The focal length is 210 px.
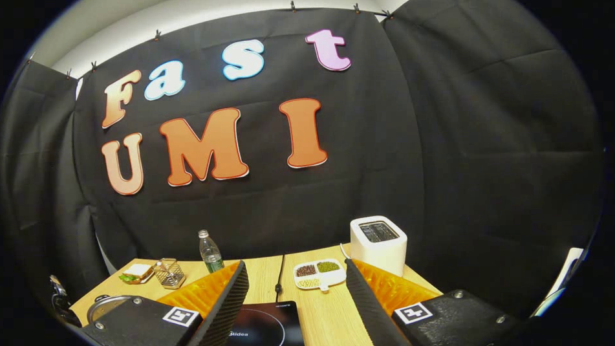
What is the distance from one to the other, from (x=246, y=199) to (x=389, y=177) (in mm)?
620

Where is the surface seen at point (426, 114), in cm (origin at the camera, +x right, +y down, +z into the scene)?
(57.2, -31.2, 83.3)

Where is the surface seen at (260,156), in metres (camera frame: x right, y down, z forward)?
(-0.181, -0.072, 0.789)

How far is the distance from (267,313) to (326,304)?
15.8 cm

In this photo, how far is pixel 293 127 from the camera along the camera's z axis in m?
0.805

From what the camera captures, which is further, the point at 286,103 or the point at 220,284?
the point at 286,103

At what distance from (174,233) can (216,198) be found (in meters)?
0.292

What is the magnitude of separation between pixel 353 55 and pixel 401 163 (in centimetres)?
62.9

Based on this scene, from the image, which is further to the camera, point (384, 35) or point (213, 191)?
point (384, 35)

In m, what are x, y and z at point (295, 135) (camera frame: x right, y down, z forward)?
(-0.048, -0.169, 0.807)

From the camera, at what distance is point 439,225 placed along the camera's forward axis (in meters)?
0.804

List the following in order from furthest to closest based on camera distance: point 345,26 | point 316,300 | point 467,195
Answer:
point 345,26 → point 467,195 → point 316,300

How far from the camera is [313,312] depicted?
0.408 m

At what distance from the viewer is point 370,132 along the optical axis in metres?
0.856

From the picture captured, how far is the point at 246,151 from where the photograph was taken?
0.779m

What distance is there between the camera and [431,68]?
2.416 ft

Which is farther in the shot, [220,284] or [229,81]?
[229,81]

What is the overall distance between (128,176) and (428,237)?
4.850 feet

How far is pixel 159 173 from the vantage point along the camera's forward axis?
2.357 ft

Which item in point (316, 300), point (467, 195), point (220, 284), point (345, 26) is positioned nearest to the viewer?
point (220, 284)

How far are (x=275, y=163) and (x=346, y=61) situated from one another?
63.9cm

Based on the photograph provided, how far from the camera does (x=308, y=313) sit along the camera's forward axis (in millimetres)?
406

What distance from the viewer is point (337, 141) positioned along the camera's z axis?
83.4 centimetres
